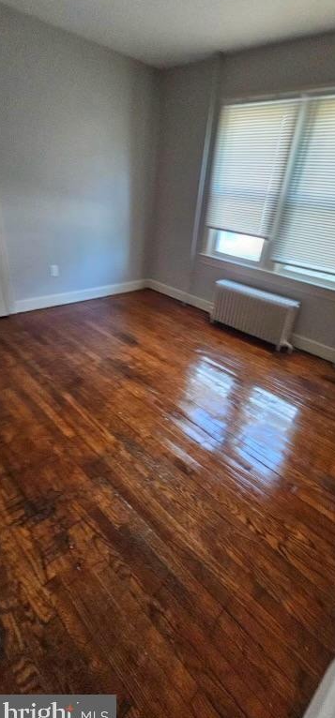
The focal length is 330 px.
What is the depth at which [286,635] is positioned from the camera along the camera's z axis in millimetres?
1130

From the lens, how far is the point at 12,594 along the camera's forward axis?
1.16 metres

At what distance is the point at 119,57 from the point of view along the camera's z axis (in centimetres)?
332

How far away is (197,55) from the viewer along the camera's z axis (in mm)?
3225

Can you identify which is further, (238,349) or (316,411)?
(238,349)

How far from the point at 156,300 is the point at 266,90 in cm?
235

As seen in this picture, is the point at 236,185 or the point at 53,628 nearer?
the point at 53,628

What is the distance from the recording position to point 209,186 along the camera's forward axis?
11.9 ft

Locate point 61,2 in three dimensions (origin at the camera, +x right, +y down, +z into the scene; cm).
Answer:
(-78, -263, 244)

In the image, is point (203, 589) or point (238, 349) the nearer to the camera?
point (203, 589)

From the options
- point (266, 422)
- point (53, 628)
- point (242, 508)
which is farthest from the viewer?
point (266, 422)

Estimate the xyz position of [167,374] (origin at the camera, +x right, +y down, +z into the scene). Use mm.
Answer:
(1, 125, 2636)

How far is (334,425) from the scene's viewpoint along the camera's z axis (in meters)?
2.25

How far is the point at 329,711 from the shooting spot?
0.83 metres

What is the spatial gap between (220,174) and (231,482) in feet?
10.4

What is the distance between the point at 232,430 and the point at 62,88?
3396 millimetres

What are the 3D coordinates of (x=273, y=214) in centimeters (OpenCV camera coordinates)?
(101, -138, 315)

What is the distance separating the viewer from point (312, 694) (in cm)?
100

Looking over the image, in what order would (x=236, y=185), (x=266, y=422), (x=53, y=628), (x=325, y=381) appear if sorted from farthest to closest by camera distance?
(x=236, y=185) > (x=325, y=381) > (x=266, y=422) > (x=53, y=628)

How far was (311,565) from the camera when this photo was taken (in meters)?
1.36

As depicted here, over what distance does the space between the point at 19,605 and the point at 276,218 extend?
334 centimetres

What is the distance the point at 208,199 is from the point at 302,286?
4.84ft

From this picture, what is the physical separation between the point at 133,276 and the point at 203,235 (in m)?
1.15
